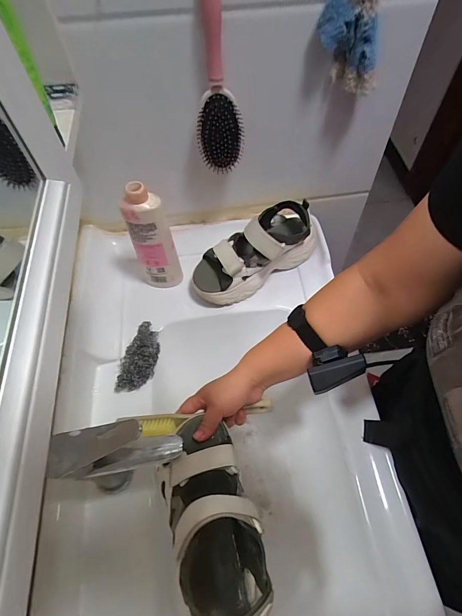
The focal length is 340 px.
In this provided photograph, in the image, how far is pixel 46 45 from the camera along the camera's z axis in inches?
17.63

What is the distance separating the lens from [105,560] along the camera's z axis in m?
0.412

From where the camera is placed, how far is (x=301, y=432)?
1.834ft

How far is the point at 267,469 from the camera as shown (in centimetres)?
54.7

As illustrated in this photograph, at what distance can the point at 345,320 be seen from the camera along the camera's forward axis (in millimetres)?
389

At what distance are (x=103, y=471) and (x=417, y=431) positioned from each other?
36.9 centimetres

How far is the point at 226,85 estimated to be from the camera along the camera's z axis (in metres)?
0.495

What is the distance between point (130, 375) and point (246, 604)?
13.46 inches

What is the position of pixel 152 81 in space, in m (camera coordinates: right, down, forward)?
(-0.114, -0.330, 0.541)

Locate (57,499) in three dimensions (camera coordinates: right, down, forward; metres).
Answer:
(-0.225, 0.250, 0.428)

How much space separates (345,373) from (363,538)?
26.9cm

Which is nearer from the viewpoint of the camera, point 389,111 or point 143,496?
point 143,496

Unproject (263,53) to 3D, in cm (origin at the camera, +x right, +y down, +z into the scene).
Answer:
(4.6, -33.2, 47.8)

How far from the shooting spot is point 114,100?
1.843ft

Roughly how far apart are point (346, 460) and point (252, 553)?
0.247 meters

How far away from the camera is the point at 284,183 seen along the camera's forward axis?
0.660m

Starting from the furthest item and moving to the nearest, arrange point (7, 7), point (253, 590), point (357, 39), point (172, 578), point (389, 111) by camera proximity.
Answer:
point (389, 111)
point (357, 39)
point (172, 578)
point (253, 590)
point (7, 7)

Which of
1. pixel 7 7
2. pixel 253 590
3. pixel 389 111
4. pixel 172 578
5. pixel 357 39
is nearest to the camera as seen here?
pixel 7 7

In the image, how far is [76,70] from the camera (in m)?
0.494

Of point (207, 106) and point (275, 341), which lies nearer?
point (275, 341)

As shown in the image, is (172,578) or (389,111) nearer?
(172,578)

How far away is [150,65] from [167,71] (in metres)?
0.032

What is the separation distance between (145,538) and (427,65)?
80.6cm
